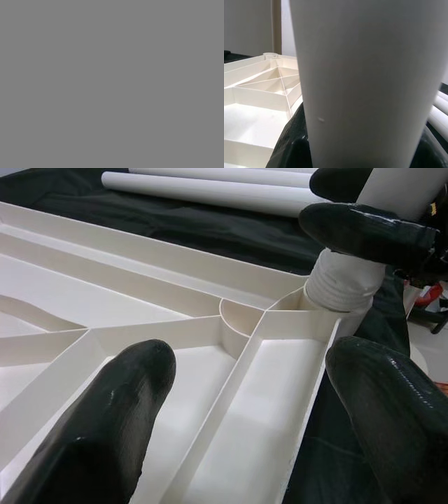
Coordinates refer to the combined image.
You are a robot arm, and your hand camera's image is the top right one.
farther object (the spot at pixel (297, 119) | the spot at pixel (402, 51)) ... the spot at pixel (297, 119)
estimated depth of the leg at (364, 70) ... 1.8 inches
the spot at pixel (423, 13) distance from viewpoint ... 1.5 inches
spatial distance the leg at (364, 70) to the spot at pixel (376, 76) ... 0.2 inches
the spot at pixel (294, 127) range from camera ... 2.4 inches
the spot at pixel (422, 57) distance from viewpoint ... 1.8 inches
